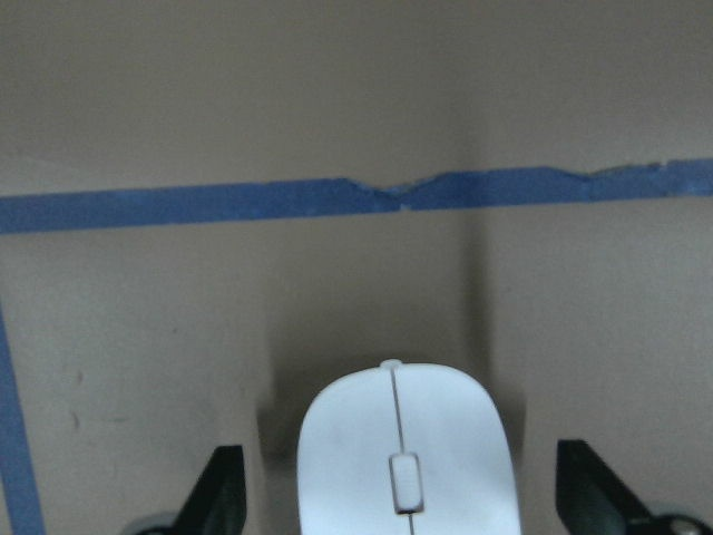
The spot at pixel (505, 19) to the spot at pixel (321, 455), how far?
(A) 12.1cm (B) 6.0cm (C) 24.5cm (D) 3.0cm
Answer:
A
The spot at pixel (543, 237) to the spot at pixel (355, 33), how far?
(A) 2.8cm (B) 4.5cm (C) 7.4cm
Answer:
C
The spot at pixel (37, 207) to the spot at pixel (640, 22), how far?
(A) 16.6cm (B) 8.8cm
Answer:
A
For this image, determine the depth of the spot at pixel (166, 501).
(A) 7.6cm (B) 10.9cm (C) 15.6cm (D) 22.4cm
Answer:
C
Estimate depth: the spot at pixel (505, 19).
(A) 13.3cm (B) 19.5cm
Answer:
A
depth of the spot at pixel (640, 22)
(A) 6.3cm (B) 1.4cm (C) 3.0cm (D) 13.4cm
Answer:
D
